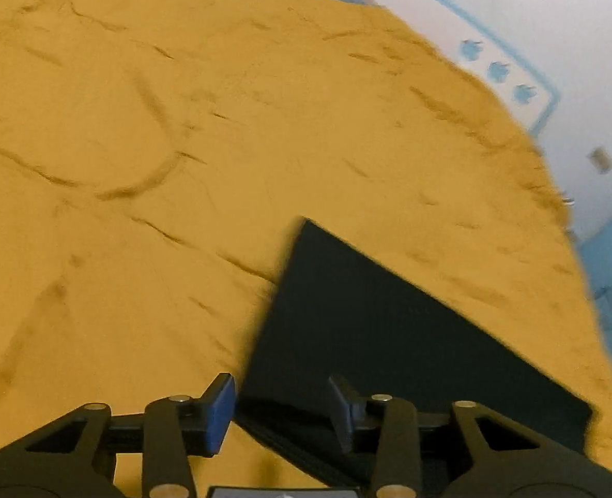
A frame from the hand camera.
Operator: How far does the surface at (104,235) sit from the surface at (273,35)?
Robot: 84.5 cm
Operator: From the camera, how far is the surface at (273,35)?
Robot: 89.3 cm
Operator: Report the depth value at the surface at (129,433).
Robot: 7.9 cm
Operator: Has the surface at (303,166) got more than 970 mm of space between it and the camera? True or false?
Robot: False
